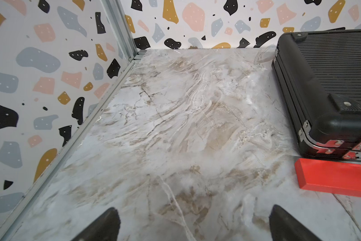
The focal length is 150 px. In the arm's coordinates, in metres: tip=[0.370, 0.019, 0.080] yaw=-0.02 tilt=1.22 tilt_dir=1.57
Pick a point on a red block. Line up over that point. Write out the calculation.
Red block: pixel (333, 179)
Spot straight below the gripper: (200, 236)
Offset right in the image ≈ 0.139 m
Offset up in the image ≈ 0.041 m
Image right, in the arm's axes = (cos(yaw), sin(yaw)) = (cos(-0.02), sin(-0.02)) = (1.000, -0.020)
Image up, in the arm's axes = (-sin(yaw), cos(yaw)) = (0.020, 1.000)
Move = offset right * image right + offset up * image up = 0.139 * (1.000, -0.020) + 0.041 * (0.020, 1.000) = (0.140, 0.038) m
New position = tip + move = (0.370, 0.019) + (0.140, 0.038) = (0.510, 0.057) m
Distance to move = sqrt(0.140^2 + 0.038^2) = 0.145 m
Lined up before the move (within 0.02 m)? 0.145 >= 0.02, so no
